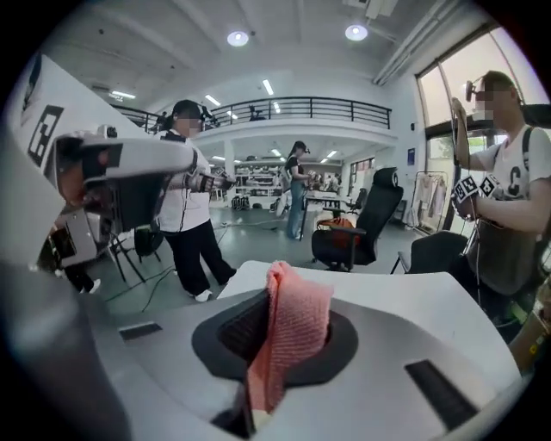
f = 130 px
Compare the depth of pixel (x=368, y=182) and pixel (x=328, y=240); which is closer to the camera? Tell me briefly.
Should be pixel (x=328, y=240).
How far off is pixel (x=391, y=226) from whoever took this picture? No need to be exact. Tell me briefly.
I'd estimate 2.9 m.
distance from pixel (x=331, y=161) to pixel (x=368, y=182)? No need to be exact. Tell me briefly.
About 1.9 m apart.
